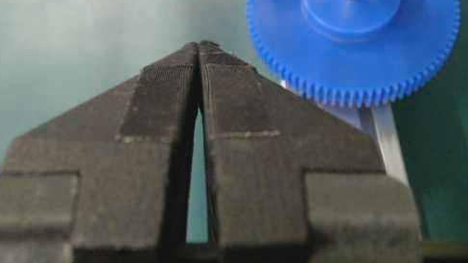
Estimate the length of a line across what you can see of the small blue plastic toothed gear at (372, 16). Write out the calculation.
Real size ~ 11.6 cm
Endpoints: (248, 21), (459, 13)
Size in pixels = sqrt((459 - 248)**2 + (21 - 13)**2) = 211 px
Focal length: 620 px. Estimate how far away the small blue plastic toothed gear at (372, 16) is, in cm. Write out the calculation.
Depth = focal length * real size / size in pixels = 620 * 11.6 / 211 = 34.1 cm
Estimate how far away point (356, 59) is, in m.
0.33
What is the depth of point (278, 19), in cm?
35.0
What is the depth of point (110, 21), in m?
0.43
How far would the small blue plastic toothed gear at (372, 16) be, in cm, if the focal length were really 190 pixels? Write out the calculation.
Depth = focal length * real size / size in pixels = 190 * 11.6 / 211 = 10.4 cm
